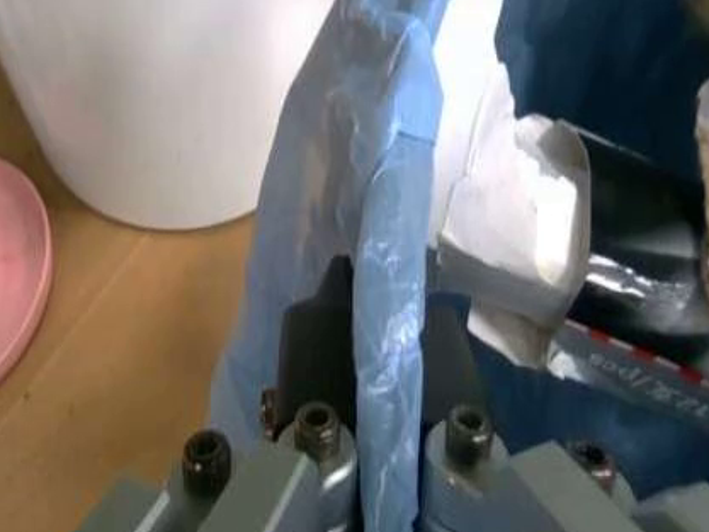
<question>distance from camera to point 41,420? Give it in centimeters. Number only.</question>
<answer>43.8</answer>
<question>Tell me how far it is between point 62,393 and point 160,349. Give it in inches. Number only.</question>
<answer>3.4</answer>
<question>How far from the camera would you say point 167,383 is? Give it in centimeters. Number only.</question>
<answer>46.1</answer>
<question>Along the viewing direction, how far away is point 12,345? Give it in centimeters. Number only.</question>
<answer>43.7</answer>
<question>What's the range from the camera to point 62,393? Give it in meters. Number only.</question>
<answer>0.449</answer>
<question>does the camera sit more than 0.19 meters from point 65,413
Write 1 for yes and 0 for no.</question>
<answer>1</answer>
